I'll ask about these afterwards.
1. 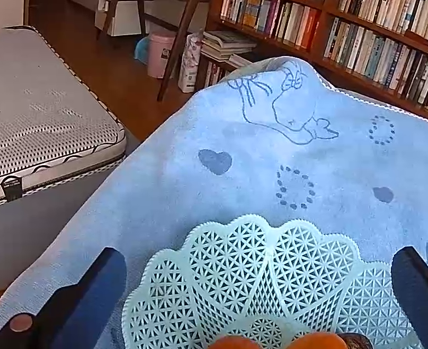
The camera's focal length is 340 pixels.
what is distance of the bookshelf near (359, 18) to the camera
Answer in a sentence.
From the lens, the bookshelf near (359, 18) is about 130.0cm away.

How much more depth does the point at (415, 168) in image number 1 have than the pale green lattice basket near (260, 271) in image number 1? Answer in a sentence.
Subtracting the depth of the pale green lattice basket near (260, 271) in image number 1 from that of the point at (415, 168) in image number 1 gives 18.9cm.

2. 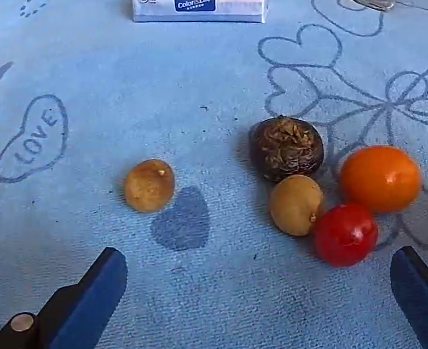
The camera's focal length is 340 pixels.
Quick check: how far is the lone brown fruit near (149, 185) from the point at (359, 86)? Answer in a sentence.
The point at (359, 86) lies at a distance from the lone brown fruit near (149, 185) of about 16.5cm.

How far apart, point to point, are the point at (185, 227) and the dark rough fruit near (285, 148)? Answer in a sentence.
A string stretched from the point at (185, 227) to the dark rough fruit near (285, 148) would measure 6.4cm.

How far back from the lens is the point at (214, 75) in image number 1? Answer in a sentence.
The camera is separated from the point at (214, 75) in image number 1 by 204.6cm.

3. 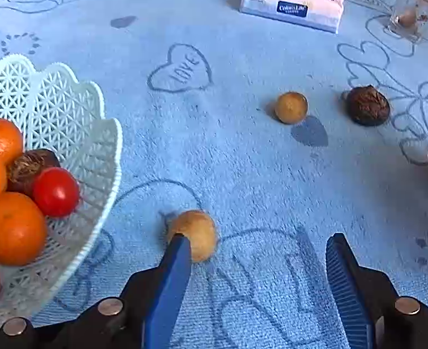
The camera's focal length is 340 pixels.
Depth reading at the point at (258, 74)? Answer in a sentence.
From the viewpoint of this photo, the point at (258, 74) is 30.3cm away.

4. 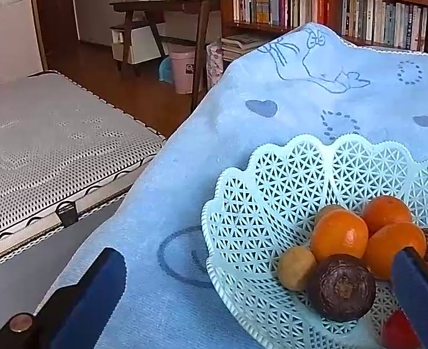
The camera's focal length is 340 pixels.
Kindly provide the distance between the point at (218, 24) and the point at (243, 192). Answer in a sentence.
distance from the point at (218, 24) to the point at (243, 192) is roughly 215.3cm

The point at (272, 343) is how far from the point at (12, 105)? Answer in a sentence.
The point at (12, 105) and the point at (272, 343) sit about 193.3cm from each other.

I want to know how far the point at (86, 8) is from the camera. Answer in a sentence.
From where the picture was taken, the point at (86, 8) is about 435.9cm away.

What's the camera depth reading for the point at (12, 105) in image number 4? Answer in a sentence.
The estimated depth of the point at (12, 105) in image number 4 from the camera is 160.9cm.

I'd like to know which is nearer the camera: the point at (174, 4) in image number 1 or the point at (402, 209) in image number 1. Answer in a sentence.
When the point at (174, 4) in image number 1 and the point at (402, 209) in image number 1 are compared by distance to the camera, the closer is the point at (402, 209) in image number 1.

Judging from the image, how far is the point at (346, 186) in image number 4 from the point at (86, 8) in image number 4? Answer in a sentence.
The real-world distance between the point at (346, 186) in image number 4 and the point at (86, 8) in image number 4 is approximately 520.3cm.

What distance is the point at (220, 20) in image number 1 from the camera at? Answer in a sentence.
The distance between the lens and the point at (220, 20) in image number 1 is 191.2cm.

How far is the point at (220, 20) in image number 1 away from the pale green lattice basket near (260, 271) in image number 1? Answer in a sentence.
The 3D distance between the point at (220, 20) in image number 1 and the pale green lattice basket near (260, 271) in image number 1 comes to 194.1cm.

